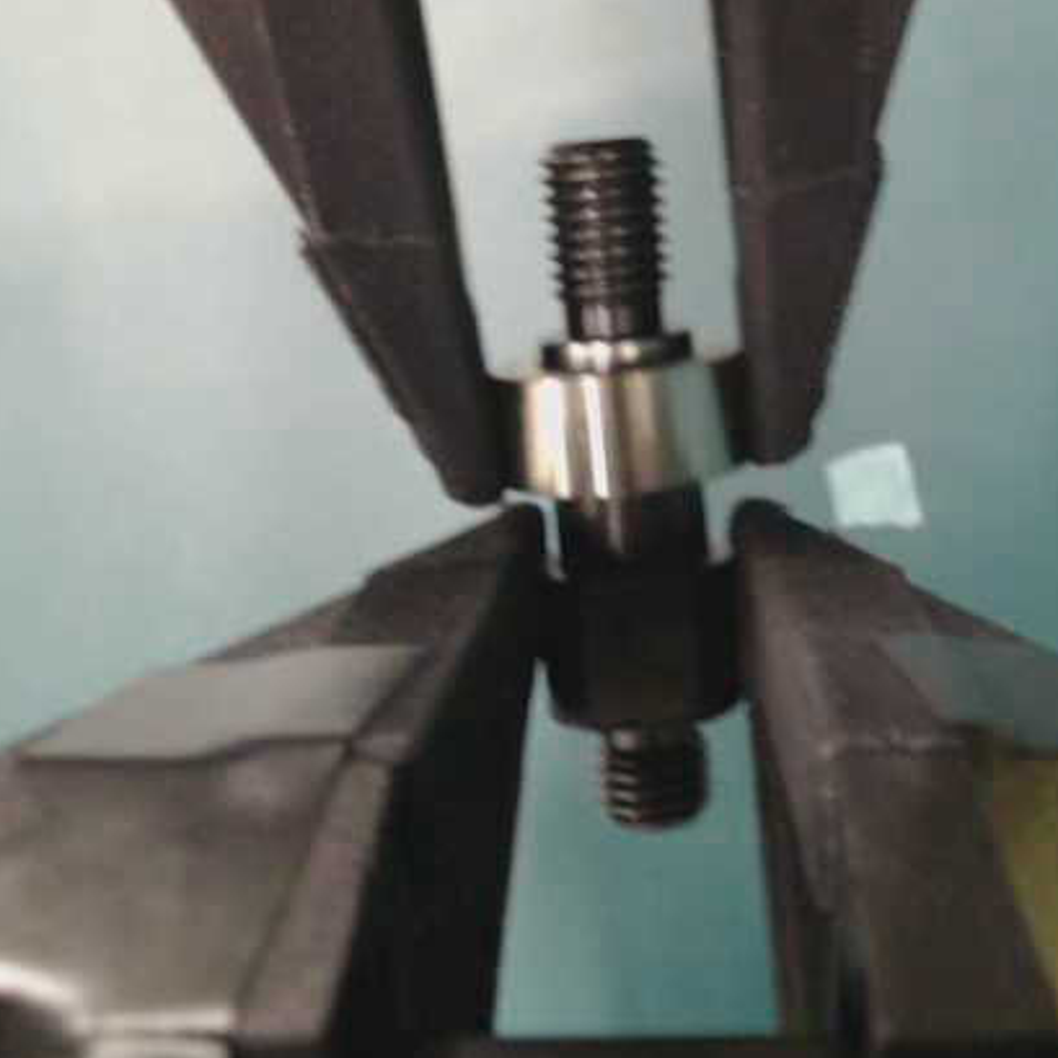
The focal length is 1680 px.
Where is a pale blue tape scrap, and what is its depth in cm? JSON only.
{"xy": [878, 485], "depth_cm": 24.1}
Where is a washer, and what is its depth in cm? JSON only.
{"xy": [611, 433], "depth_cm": 14.1}
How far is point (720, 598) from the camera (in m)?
0.151
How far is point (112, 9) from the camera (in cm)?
30.3
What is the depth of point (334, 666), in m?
0.094
